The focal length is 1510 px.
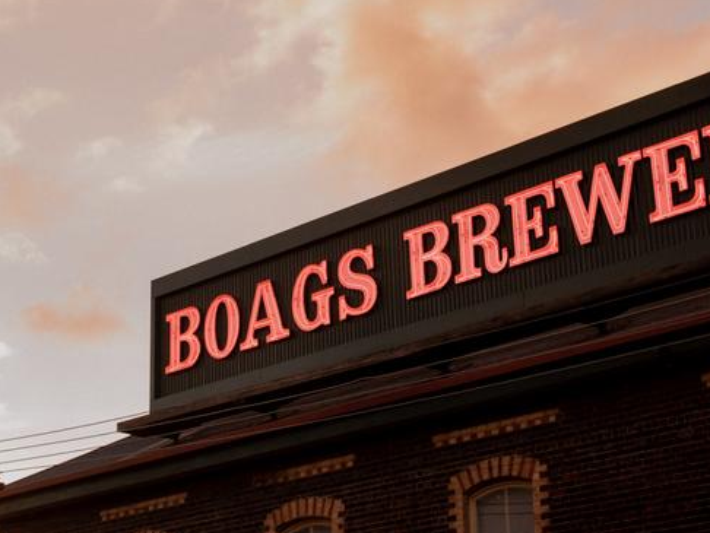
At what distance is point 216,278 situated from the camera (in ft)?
89.4

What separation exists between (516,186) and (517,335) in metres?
2.29

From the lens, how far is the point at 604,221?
21.7m

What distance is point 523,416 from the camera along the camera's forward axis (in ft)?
67.2

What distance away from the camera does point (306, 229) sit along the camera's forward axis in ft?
84.9

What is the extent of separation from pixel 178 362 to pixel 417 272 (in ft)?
18.5

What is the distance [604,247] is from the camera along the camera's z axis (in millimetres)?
21570

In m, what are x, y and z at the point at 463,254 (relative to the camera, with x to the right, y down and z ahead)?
(1.67, -0.18, 23.36)

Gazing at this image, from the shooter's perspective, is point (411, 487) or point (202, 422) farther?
point (202, 422)

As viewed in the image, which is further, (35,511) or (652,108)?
(35,511)

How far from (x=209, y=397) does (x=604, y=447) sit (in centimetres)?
880

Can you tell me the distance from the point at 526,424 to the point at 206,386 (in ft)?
25.8

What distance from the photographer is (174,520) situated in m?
24.7

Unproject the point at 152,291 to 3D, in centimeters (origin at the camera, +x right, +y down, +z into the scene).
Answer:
(-380, 47, 2833)

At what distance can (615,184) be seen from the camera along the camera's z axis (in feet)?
71.0

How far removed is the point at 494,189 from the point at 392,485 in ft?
15.8

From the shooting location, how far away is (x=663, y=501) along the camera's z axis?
18.8 metres

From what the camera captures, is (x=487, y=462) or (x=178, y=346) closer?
(x=487, y=462)

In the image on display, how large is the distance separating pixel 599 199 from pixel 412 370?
4100 millimetres

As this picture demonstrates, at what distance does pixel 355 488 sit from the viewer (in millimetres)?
22338

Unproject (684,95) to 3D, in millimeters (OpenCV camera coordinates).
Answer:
(4504, -2345, 20910)
